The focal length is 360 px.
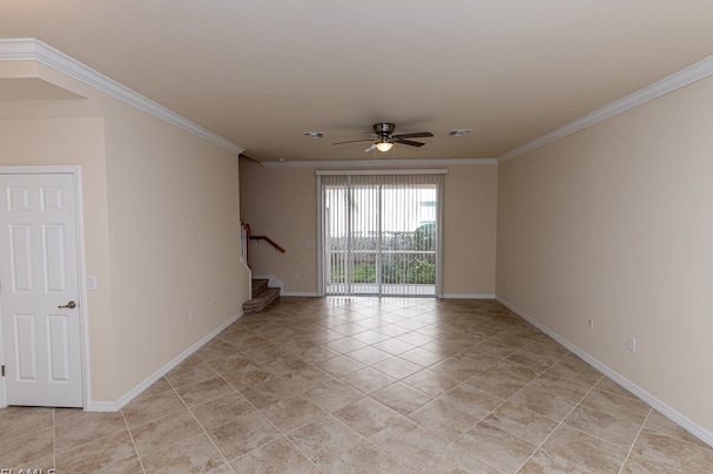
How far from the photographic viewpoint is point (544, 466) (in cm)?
241

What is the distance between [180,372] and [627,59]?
4821mm

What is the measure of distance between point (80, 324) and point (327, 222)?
471cm

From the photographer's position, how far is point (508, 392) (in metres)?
3.40

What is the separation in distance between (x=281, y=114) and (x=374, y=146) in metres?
1.13

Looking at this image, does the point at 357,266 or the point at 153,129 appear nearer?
the point at 153,129

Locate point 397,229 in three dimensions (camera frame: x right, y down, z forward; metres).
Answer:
(0.81, -0.15, 7.14)

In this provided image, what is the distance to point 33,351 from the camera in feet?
9.92

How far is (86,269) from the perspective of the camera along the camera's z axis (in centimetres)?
299

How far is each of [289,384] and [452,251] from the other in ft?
15.0

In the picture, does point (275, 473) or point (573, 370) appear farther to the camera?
point (573, 370)

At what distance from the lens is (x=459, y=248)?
714 centimetres

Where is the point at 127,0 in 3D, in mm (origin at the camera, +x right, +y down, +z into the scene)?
(-1155, -1192, 1767)

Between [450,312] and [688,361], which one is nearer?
[688,361]

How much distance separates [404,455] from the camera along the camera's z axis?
2.50 metres

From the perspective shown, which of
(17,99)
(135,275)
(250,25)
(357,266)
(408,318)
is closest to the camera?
(250,25)

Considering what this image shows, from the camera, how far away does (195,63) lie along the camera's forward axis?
2504 mm

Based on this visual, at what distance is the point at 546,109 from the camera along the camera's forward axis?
371cm

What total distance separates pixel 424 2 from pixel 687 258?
9.10 ft

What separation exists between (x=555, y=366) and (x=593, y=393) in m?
0.60

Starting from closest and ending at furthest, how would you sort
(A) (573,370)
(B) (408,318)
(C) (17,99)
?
(C) (17,99), (A) (573,370), (B) (408,318)

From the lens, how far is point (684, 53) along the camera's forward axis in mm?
2448

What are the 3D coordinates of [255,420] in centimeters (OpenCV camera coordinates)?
(-83, 151, 292)
